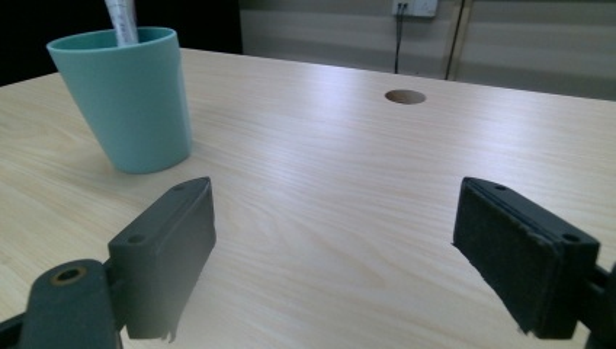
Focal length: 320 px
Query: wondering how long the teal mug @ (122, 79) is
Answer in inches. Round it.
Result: That's around 5 in.
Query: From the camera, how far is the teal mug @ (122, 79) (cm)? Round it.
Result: 21 cm or so.
